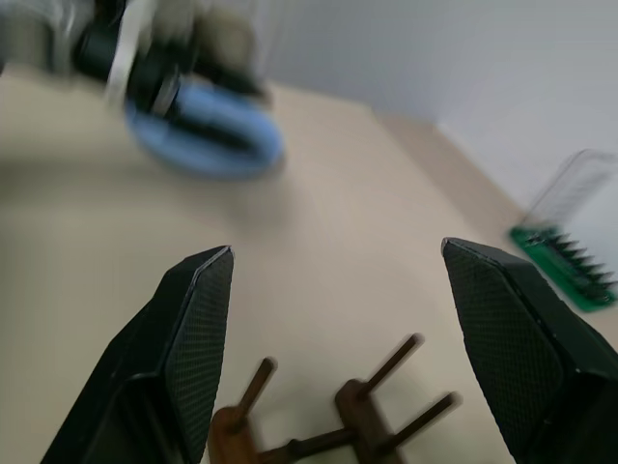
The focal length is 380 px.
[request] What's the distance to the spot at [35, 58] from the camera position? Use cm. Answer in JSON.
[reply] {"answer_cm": 26.1}
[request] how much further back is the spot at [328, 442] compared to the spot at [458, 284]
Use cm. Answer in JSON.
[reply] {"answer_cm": 15.4}
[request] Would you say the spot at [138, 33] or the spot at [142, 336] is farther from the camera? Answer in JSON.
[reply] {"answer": "spot at [138, 33]"}
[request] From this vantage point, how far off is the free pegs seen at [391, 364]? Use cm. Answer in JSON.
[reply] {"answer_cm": 25.2}
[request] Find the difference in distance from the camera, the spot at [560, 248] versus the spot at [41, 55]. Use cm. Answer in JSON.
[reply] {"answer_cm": 31.8}
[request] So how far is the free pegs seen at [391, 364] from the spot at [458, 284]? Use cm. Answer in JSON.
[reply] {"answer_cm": 17.5}
